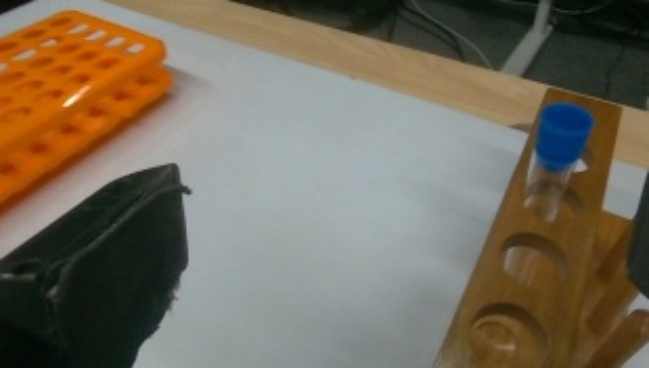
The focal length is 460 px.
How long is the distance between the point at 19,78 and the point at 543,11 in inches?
61.42

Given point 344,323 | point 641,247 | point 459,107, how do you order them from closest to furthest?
1. point 641,247
2. point 344,323
3. point 459,107

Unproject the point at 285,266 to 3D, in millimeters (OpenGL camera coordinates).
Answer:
(-21, -46, -260)

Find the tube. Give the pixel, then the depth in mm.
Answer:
[557, 151], 140 mm

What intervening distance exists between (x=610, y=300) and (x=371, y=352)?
0.11m

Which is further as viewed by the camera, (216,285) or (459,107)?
(459,107)

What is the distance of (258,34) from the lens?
19.03 inches

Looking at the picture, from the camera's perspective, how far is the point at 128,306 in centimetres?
7.0

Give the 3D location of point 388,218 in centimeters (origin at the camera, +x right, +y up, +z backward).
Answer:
(3.9, -2.1, -27.6)

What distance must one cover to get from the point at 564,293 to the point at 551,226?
1.03 inches

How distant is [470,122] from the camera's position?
330 mm

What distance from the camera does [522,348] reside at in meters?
0.13

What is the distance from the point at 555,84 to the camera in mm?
1362

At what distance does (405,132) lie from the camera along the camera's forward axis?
32.8 cm

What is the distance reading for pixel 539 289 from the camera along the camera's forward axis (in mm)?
143

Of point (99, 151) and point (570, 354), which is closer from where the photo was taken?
point (570, 354)

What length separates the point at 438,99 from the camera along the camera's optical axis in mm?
385

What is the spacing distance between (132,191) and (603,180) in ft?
0.57
